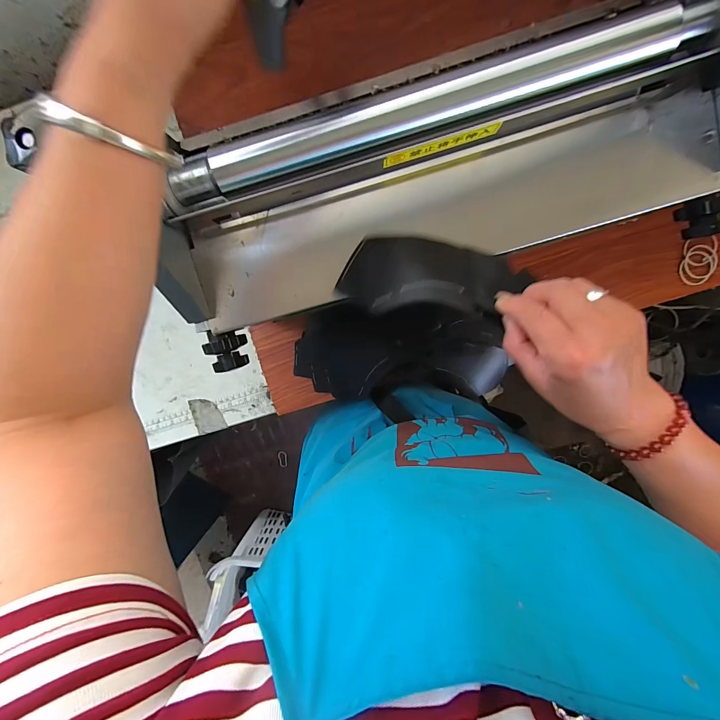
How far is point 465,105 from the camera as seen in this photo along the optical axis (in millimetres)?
312

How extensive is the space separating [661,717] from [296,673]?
0.458 feet

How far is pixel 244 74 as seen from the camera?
0.484 meters

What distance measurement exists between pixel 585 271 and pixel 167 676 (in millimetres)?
609

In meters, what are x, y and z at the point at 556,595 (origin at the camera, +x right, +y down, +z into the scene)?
(0.090, 0.108, 0.163)

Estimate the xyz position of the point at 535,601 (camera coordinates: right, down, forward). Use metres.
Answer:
(0.078, 0.107, 0.157)

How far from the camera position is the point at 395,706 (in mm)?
138

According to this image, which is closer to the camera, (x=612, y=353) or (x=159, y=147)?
(x=159, y=147)

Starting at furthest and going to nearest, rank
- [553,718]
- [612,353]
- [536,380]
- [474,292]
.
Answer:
[474,292] > [536,380] > [612,353] > [553,718]

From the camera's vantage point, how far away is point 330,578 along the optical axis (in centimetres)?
17.3

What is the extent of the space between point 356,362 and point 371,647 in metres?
0.381

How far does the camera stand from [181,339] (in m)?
0.556

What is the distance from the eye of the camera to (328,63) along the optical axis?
0.481 m

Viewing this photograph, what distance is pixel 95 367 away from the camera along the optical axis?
0.199 meters

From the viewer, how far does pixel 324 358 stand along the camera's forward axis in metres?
0.516

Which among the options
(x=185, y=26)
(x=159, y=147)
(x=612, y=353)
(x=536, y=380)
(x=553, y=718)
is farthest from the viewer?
(x=536, y=380)

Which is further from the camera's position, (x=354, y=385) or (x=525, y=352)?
(x=354, y=385)

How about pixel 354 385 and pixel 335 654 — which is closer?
pixel 335 654

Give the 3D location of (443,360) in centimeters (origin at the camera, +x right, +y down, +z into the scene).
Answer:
(11.7, 0.1, 50.2)

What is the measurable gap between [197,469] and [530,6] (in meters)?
1.477

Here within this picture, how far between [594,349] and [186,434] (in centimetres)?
56.8

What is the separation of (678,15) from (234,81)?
48.4 cm

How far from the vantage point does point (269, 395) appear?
56.3 centimetres
